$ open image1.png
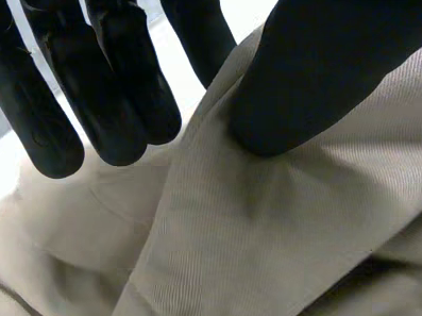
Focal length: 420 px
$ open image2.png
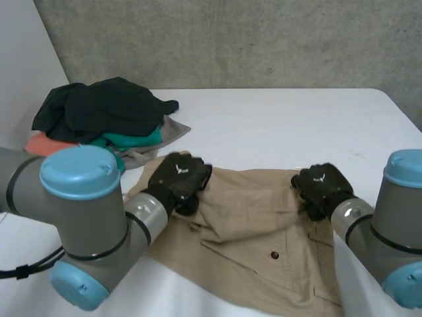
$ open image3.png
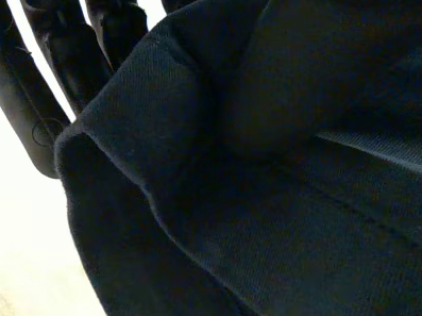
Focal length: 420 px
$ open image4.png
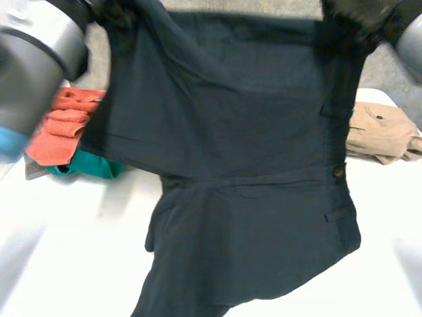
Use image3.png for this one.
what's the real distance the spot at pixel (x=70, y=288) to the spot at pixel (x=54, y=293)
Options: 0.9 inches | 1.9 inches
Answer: 0.9 inches
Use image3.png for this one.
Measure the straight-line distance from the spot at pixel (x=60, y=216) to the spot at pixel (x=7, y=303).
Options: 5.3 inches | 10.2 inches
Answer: 5.3 inches
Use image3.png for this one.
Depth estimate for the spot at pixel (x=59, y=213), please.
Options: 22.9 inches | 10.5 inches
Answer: 22.9 inches
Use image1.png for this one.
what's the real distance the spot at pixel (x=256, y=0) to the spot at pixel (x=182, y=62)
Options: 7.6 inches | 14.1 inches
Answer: 7.6 inches
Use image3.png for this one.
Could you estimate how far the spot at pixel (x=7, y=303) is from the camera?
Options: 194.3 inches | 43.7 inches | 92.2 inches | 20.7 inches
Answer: 20.7 inches
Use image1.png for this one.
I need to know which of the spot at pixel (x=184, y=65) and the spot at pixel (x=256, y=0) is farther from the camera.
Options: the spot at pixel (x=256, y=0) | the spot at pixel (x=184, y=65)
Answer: the spot at pixel (x=256, y=0)
